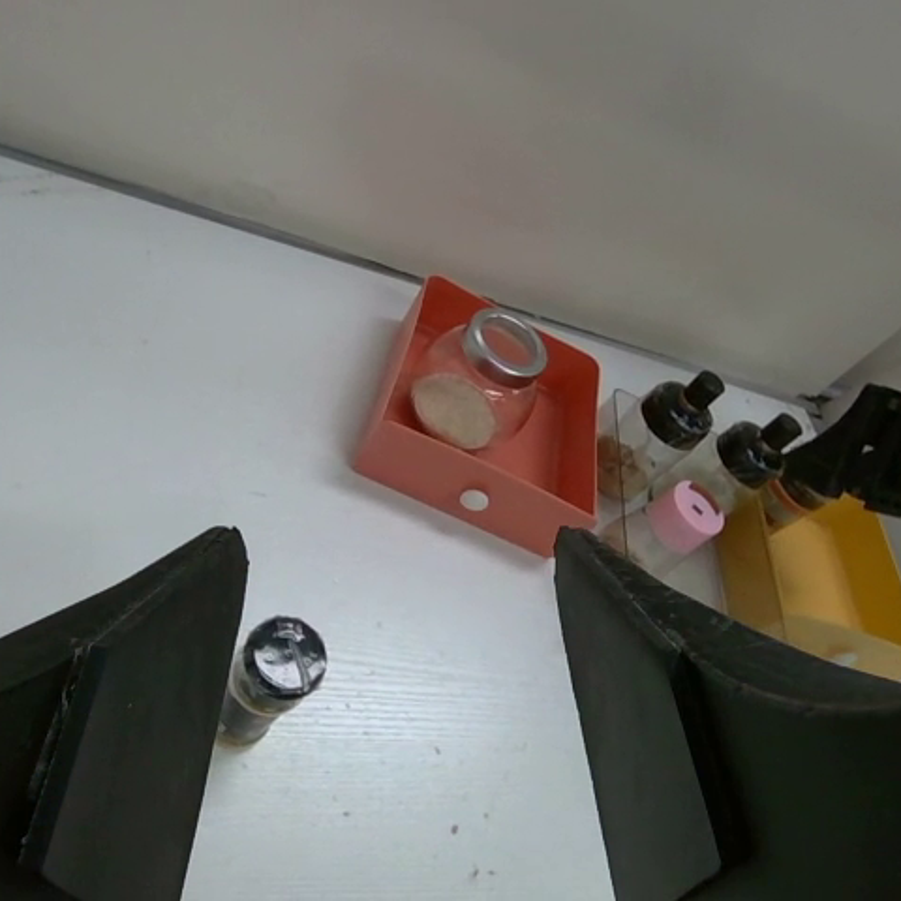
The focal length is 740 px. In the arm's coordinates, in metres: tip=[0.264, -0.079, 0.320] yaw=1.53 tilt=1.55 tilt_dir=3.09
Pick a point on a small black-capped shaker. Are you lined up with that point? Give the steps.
Small black-capped shaker: pixel (278, 671)
Going straight down, the gripper lands at: (160, 831)
Gap right in the image ≈ 0.028 m
Gap up in the image ≈ 0.053 m
Image right, in the arm's axes = (cos(yaw), sin(yaw)) = (cos(1.53), sin(1.53)) = (0.041, 0.999)
Image up, in the arm's axes = (-sin(yaw), cos(yaw)) = (-0.999, 0.041)
Move = gap right × image right + gap up × image up = 0.028 × (0.041, 0.999) + 0.053 × (-0.999, 0.041) = (-0.052, 0.030) m
Goal = tip + move = (0.264, -0.079) + (-0.052, 0.030) = (0.212, -0.049) m
Distance to move = √((-0.052)² + 0.030²) = 0.060 m
Lined up (within 0.02 m)? 0.060 ≥ 0.02, so no
